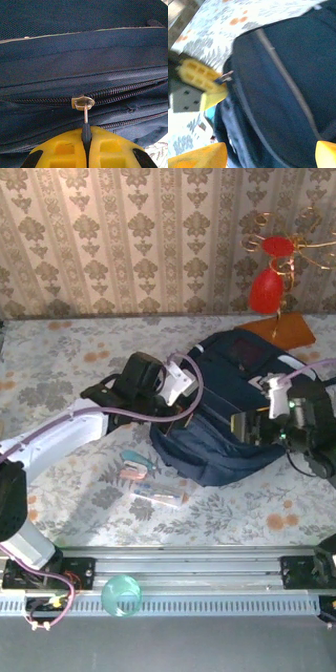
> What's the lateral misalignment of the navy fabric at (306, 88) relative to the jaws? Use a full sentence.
I need to move sideways to line up with the navy fabric at (306, 88), and the move is 4.3 cm to the right.
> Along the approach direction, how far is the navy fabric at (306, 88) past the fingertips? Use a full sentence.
The fingertips would draw level with the navy fabric at (306, 88) after a forward move of 9.1 cm.
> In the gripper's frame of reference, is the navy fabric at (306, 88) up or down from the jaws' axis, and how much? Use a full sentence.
In the eye-in-hand camera, the up/down gap between the gripper's aim and the navy fabric at (306, 88) is 0.1 cm up.
